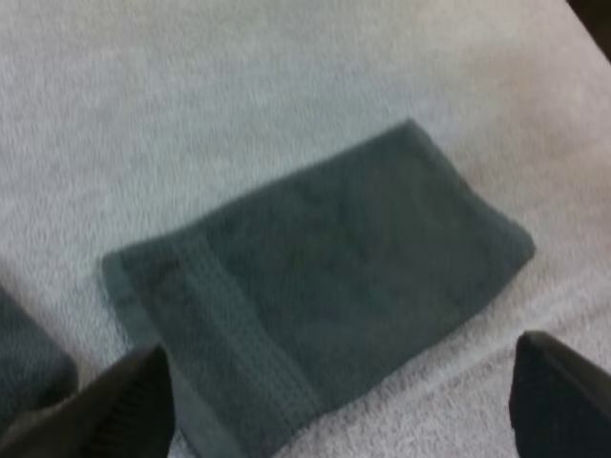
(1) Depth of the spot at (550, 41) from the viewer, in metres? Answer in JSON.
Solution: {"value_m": 0.561}
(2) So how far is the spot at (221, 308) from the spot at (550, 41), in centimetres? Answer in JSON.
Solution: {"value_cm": 42.9}
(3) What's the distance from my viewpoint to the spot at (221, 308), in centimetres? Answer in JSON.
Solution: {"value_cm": 32.7}
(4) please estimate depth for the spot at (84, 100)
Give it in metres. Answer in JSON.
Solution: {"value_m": 0.346}
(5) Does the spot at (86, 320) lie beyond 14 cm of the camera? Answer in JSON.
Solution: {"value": true}
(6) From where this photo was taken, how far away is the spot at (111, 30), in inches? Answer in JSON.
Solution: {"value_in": 14.7}
